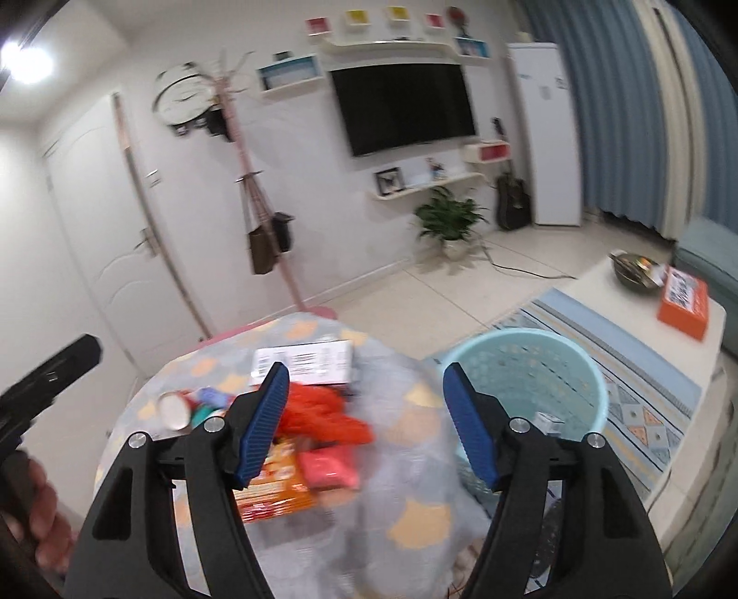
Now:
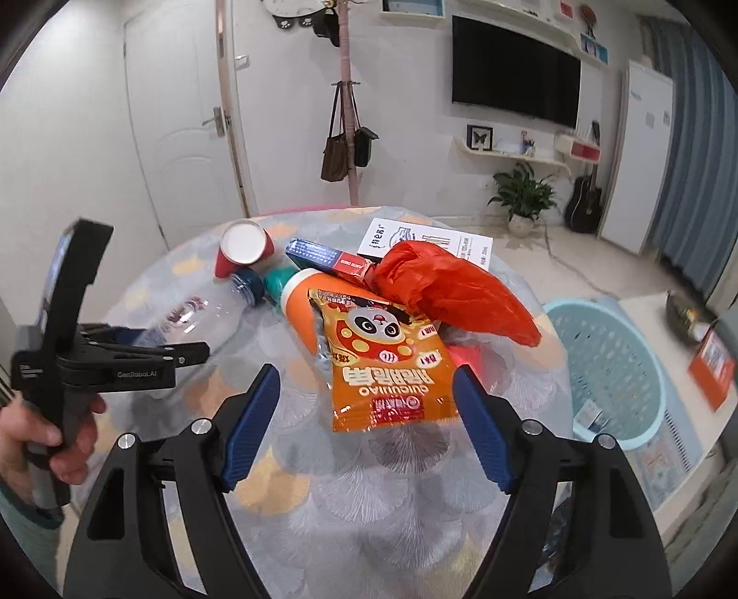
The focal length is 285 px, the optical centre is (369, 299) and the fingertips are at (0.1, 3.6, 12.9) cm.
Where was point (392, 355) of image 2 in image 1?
[265, 472]
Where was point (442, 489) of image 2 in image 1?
[335, 552]
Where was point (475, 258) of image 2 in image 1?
[333, 368]
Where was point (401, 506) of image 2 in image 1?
[308, 566]
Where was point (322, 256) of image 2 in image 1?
[220, 403]
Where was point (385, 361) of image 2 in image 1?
[259, 479]
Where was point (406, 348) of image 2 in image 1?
[273, 465]
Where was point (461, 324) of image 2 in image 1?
[312, 437]
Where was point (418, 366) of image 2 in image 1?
[277, 479]
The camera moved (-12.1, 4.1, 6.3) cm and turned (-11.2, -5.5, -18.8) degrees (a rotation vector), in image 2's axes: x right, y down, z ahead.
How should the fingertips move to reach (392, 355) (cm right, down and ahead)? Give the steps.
Match in image 1: (265, 472)
Lens distortion: too large to triangulate
Depth by eye ~ 16.3 cm
Right of the camera = (x - centre x) * depth / focal length = (392 - 369) * 16.3 / 285 = 1.3 cm
Down from the camera = (y - centre y) * depth / focal length = (355 - 299) * 16.3 / 285 = 3.2 cm
From the fingertips = (right, down, depth) - fingertips = (1.3, 3.2, 16.3) - (0.1, 3.6, 12.9) = (1.2, -0.4, 3.4) cm
Would closing now pinch that exact spot? no
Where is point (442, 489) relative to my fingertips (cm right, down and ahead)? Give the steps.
Match in image 1: (335, 552)
Lens distortion: too large to triangulate
Depth by eye ~ 14.8 cm
Right of the camera ~ 4.7 cm
Down from the camera ~ 12.2 cm
From the fingertips = (right, down, depth) - fingertips = (4.7, 12.2, 14.8) - (0.1, 3.6, 12.9) = (4.6, 8.6, 1.9) cm
Would closing now pinch that exact spot? no
